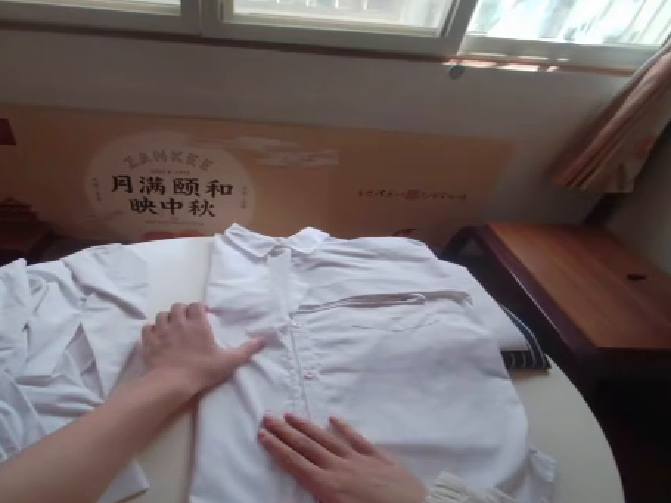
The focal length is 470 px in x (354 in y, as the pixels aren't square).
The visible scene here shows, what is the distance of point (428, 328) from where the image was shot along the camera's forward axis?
589 millimetres

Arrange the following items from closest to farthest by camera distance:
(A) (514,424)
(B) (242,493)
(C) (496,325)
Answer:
(B) (242,493)
(A) (514,424)
(C) (496,325)

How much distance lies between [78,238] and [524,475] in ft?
5.410

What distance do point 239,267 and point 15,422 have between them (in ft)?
1.266

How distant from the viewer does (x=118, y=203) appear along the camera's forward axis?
1.540 m

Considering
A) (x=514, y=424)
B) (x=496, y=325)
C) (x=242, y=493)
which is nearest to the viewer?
(x=242, y=493)

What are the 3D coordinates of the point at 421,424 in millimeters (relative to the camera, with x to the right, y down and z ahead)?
(87, 234, 463)

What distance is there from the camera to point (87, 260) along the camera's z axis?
66.9 cm

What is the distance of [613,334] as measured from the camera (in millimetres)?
1121

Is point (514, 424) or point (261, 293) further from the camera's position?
point (261, 293)

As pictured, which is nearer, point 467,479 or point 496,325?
point 467,479

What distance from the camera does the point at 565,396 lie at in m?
0.561

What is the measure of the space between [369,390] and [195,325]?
8.54 inches

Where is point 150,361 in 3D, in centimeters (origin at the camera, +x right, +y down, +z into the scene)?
(-20.3, 15.9, 47.5)

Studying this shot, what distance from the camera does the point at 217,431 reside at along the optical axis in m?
0.424

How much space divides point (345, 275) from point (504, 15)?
1.320 metres

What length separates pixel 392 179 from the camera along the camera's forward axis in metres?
1.647

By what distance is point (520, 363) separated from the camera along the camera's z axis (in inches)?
23.33

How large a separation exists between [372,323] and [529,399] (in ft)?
0.695

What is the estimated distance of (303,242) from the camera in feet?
2.525

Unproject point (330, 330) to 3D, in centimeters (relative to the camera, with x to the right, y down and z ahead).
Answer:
(-0.7, 13.3, 58.3)

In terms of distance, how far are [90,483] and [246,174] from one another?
1.371m

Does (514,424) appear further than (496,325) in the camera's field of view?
No
